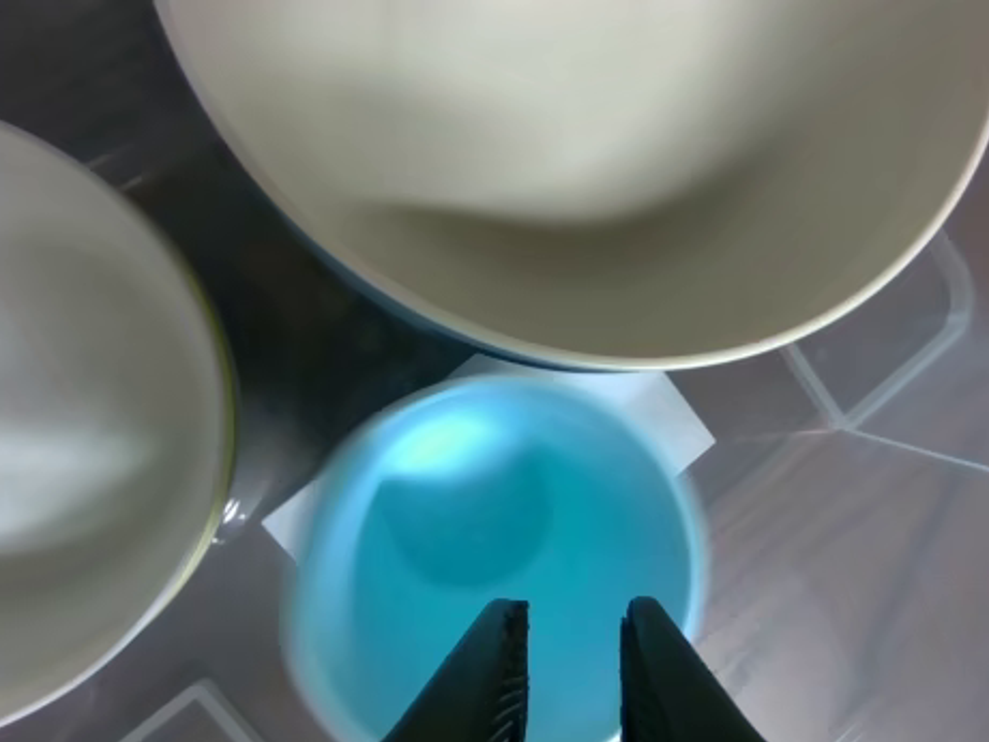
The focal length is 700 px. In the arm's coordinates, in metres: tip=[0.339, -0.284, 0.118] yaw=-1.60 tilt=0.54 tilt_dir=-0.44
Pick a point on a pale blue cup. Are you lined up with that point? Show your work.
Pale blue cup: pixel (498, 494)
Where the gripper would land: (464, 515)
Offset right in the image ≈ 0.010 m
Offset up in the image ≈ 0.006 m
Image right, in the arm's axes = (cos(yaw), sin(yaw)) = (cos(-1.60), sin(-1.60)) = (-0.029, -1.000)
Image up, in the arm's axes = (-sin(yaw), cos(yaw)) = (1.000, -0.029)
Move = offset right × image right + offset up × image up = 0.010 × (-0.029, -1.000) + 0.006 × (1.000, -0.029) = (0.006, -0.010) m
Target = tip + move = (0.339, -0.284) + (0.006, -0.010) = (0.345, -0.294) m
Length of the move = √(0.006² + (-0.010)²) = 0.012 m
Lined up (within 0.02 m)? 0.012 < 0.02, so yes
